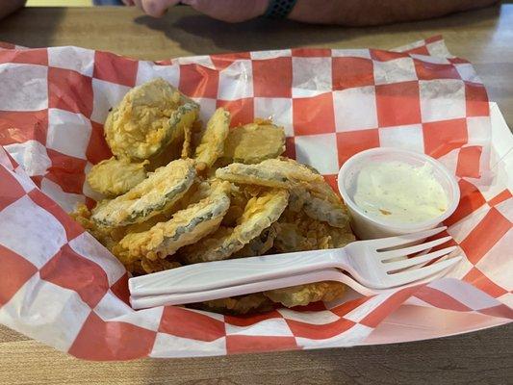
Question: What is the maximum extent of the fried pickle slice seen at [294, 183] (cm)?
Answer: 6.8 centimeters

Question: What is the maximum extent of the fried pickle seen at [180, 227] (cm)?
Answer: 5.4 centimeters

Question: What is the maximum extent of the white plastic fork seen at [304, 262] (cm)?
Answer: 15.7 centimeters

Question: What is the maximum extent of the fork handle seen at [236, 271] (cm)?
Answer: 10.2 centimeters

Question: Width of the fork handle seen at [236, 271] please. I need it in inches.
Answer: 0.4 inches

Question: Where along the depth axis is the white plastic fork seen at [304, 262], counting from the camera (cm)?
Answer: 40.2 centimeters

